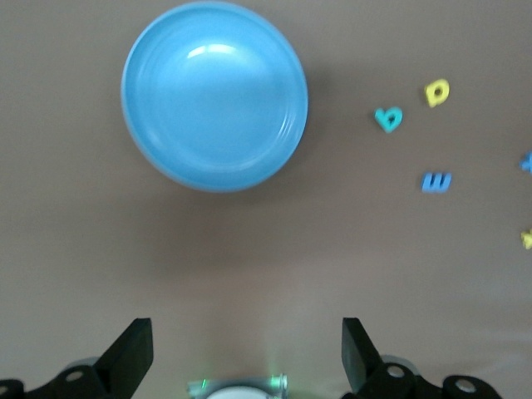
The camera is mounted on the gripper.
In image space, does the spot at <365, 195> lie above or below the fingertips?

In the shot, the spot at <365, 195> is above the fingertips.

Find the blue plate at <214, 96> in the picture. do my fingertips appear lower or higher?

The fingertips are lower in the picture.

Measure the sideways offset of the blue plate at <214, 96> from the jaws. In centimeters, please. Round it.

For the blue plate at <214, 96>: 5 centimeters to the left.

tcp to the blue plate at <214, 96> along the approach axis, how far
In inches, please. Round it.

About 8 inches, forward only.

